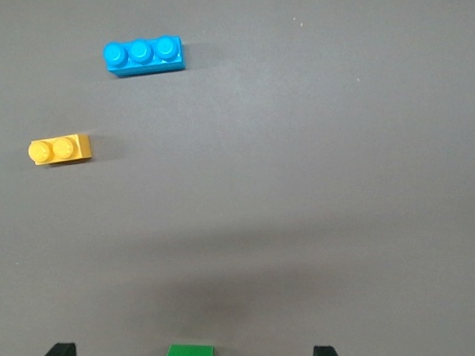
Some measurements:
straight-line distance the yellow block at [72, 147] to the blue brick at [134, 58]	13.4 cm
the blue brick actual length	9.4 cm
